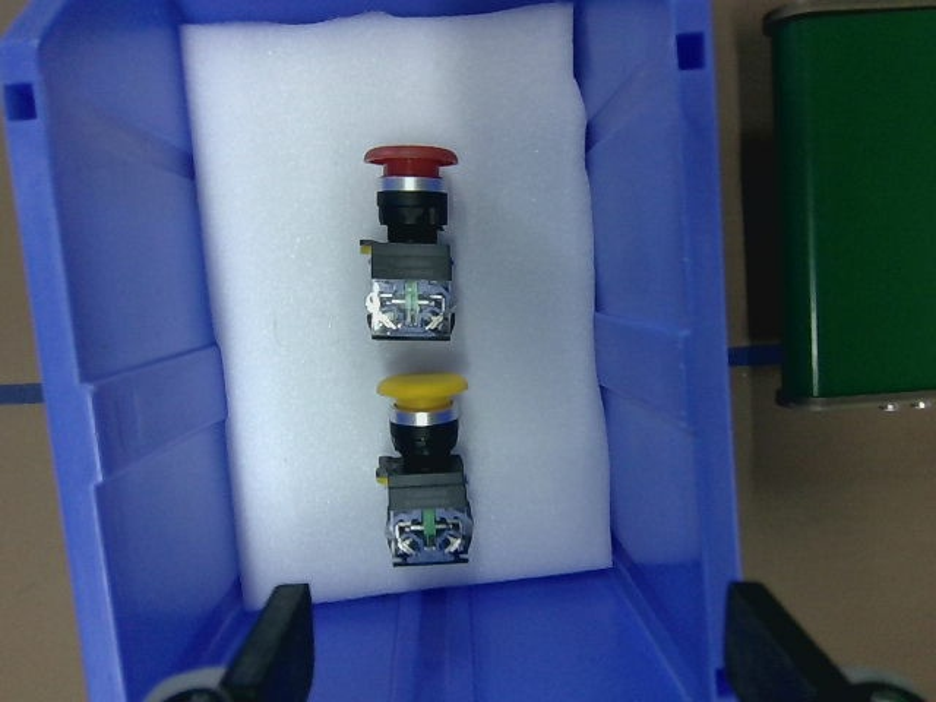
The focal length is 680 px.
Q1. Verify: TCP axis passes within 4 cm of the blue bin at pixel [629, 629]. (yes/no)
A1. no

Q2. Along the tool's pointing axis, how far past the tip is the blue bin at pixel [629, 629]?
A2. around 4.2 in

